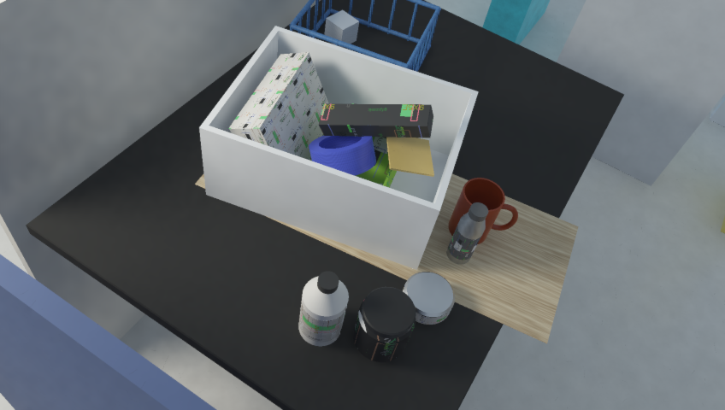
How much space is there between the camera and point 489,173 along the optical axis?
4.030ft

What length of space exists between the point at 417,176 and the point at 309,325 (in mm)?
414

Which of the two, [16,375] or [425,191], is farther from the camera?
[425,191]

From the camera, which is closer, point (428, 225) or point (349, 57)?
point (428, 225)

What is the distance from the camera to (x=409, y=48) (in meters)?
1.445

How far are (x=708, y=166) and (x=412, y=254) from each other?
1.809 meters

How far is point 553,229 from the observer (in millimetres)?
1161

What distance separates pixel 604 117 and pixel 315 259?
2.537 ft

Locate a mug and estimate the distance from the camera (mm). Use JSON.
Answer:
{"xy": [486, 196], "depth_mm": 1104}

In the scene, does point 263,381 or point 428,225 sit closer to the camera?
point 263,381

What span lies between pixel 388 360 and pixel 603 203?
1460 mm

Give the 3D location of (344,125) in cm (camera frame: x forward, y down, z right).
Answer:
(103.7, -13.4, -3.1)

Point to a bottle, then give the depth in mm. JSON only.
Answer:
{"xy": [322, 309], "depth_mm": 870}

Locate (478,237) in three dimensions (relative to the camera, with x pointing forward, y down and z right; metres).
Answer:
(1.022, 0.055, 0.194)

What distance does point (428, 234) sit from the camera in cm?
98.0

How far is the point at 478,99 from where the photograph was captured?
53.74 inches

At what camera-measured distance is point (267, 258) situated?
40.75 inches

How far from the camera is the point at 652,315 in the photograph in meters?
1.875

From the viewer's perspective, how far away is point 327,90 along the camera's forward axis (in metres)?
1.215
